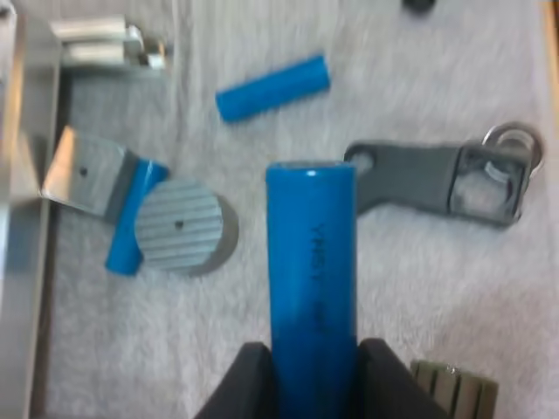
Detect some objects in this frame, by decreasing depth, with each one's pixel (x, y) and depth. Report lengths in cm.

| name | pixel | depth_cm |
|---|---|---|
| silver metal block | [88, 175] | 29.4 |
| silver metal block | [30, 54] | 29.0 |
| ridged metal part | [182, 227] | 28.0 |
| metal key ring | [513, 134] | 27.7 |
| ridged metal part | [462, 394] | 23.5 |

